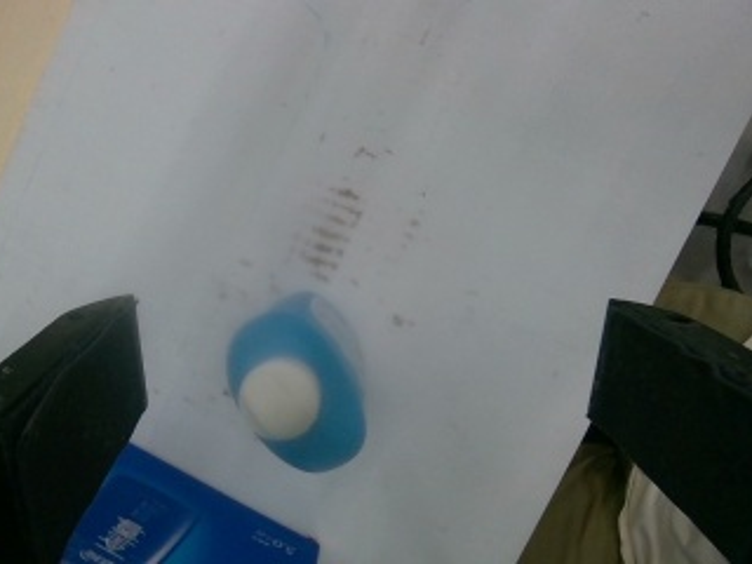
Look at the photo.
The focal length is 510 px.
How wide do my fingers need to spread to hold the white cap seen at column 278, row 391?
Around 3.2 cm
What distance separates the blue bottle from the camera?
Around 22.2 cm
